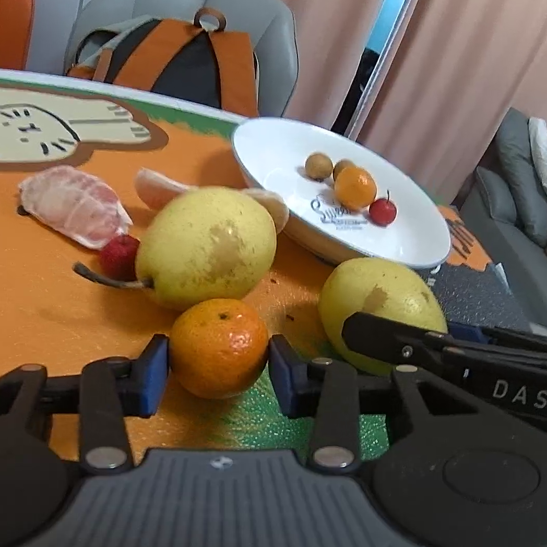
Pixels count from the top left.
> Is a leftward move in the image the correct choice for getting from the red berry to the mandarin near [219, 355]?
no
> Would moving the mandarin near [219, 355] a bit to the left, as the camera sees it, bring it sideways closer to the red berry?
yes
> Suppose someone pokes the backpack near [182, 55] so it slides left in the picture; does it go toward the centre or away from the centre of the frame?
away from the centre
> A robot reported the red berry as the less distant object compared with the mandarin near [219, 355]. Was that report accurate?
no
> If the backpack near [182, 55] swapped spots with whatever lies at the centre of the frame, would the backpack near [182, 55] head right or left?
right
> Would a depth camera at this viewpoint give the red berry a greater depth reading than the mandarin near [219, 355]?
yes
